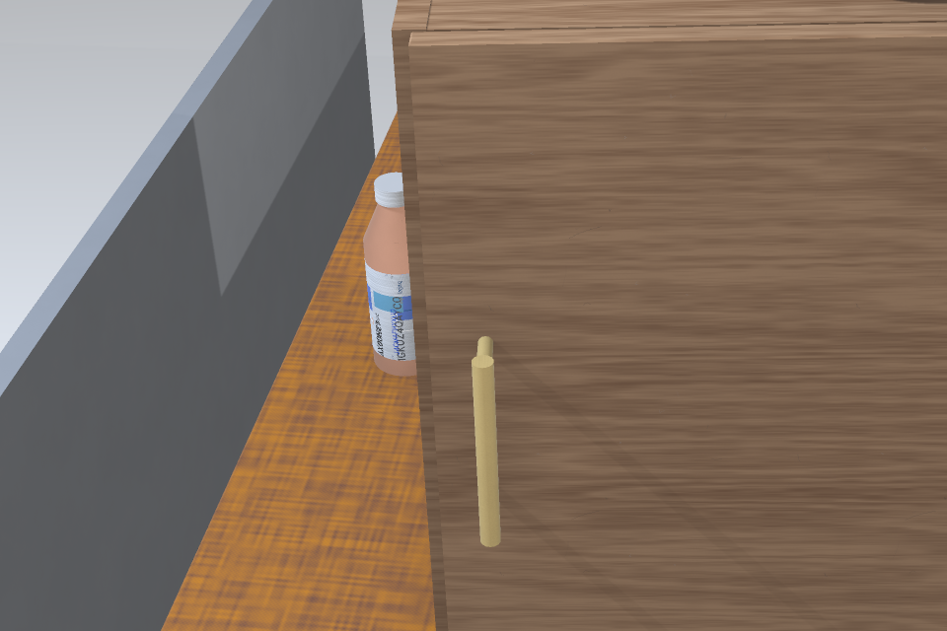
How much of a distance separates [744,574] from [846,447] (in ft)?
0.337

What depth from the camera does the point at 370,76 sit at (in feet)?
11.185

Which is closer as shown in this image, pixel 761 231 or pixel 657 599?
pixel 761 231

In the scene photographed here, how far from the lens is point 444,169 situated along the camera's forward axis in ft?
2.400

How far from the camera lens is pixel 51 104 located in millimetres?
3358

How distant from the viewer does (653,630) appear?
2.937 ft

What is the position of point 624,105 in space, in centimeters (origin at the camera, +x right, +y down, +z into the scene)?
(6.9, -9.6, 70.9)

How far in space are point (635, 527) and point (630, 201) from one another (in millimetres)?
206

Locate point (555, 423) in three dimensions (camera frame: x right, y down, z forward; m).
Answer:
(0.043, 0.057, 0.814)

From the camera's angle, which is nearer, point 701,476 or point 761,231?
point 761,231

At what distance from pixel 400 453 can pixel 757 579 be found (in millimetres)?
338

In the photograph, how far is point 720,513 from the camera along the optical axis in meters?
0.843

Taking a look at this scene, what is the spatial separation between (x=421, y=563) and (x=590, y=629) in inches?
6.68

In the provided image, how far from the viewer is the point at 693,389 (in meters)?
0.797

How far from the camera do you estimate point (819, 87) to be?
2.294 ft

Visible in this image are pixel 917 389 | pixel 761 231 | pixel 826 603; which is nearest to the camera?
pixel 761 231

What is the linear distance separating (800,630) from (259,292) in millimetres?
764

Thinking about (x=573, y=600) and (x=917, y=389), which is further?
(x=573, y=600)

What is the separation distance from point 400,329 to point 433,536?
0.323m

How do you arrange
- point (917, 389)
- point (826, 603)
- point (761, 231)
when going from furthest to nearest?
point (826, 603), point (917, 389), point (761, 231)

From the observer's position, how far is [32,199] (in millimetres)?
3010

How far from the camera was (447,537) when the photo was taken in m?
0.862

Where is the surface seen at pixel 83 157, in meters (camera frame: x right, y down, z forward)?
(-0.790, -0.321, 3.148)
